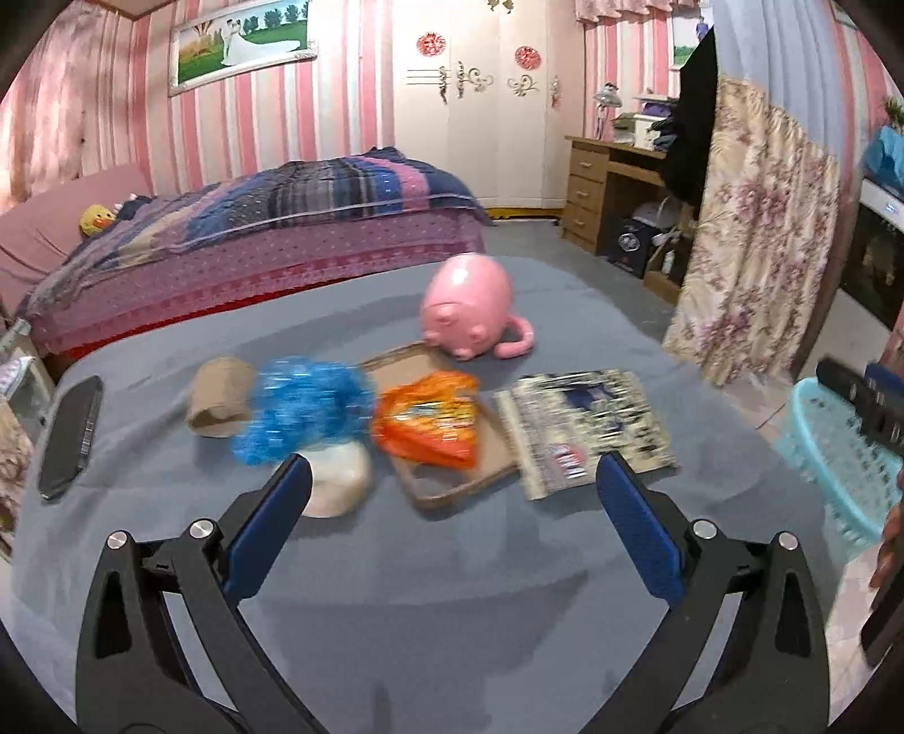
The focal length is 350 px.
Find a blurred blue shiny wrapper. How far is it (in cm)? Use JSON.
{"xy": [308, 410], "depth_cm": 17.7}
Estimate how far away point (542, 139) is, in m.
2.269
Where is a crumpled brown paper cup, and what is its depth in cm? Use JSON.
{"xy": [220, 404], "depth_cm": 20.4}
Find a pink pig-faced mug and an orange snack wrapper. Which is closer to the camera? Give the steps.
Pink pig-faced mug: at (469, 308), depth ≈ 26.7 cm
Orange snack wrapper: at (432, 424), depth ≈ 21.1 cm
Compare the depths: 21.1 < 26.7
Closer to the camera: orange snack wrapper
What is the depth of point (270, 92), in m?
1.890
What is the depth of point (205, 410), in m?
0.199
